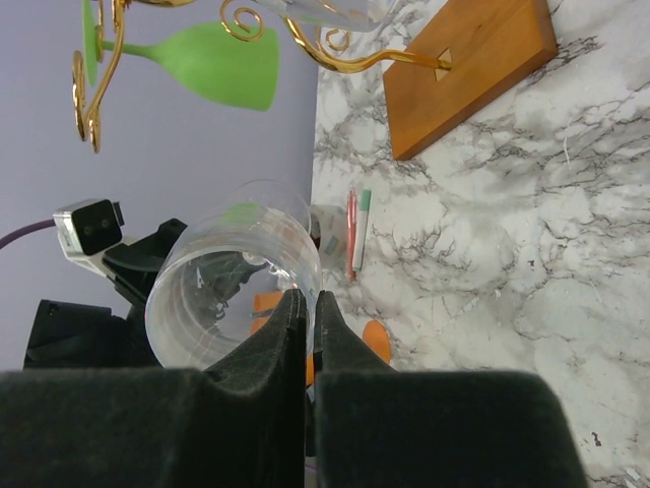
How far is the spot at pixel x=473, y=320 from the spot at pixel x=267, y=67? [mm] -> 321mm
Need depth of the spot at pixel x=267, y=67 from the camera. [mm] -> 385mm
Farther one, the spot at pixel x=163, y=425 or the spot at pixel x=484, y=160? -> the spot at pixel x=484, y=160
Is the spot at pixel x=473, y=320 farther from the camera than the spot at pixel x=356, y=239? Write 1 for yes and 0 for no. -> 0
